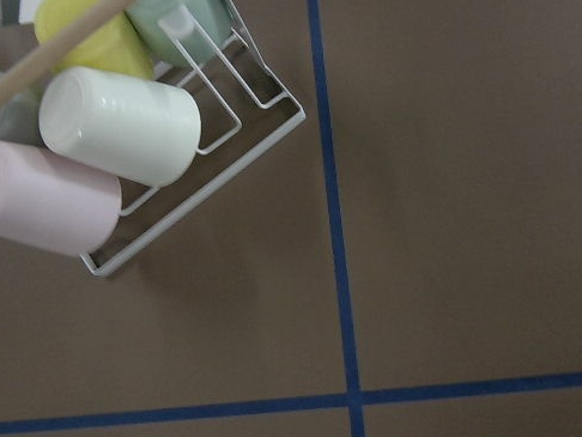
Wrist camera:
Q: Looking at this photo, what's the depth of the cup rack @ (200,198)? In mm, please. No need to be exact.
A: 424
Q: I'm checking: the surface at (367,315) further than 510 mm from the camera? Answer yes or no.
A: No.
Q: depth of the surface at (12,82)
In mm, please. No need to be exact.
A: 293
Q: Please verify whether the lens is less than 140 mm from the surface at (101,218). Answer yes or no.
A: No.
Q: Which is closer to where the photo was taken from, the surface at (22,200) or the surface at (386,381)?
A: surface at (22,200)
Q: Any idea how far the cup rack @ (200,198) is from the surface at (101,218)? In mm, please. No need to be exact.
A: 106
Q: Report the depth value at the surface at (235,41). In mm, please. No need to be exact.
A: 441
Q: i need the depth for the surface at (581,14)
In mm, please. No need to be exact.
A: 417
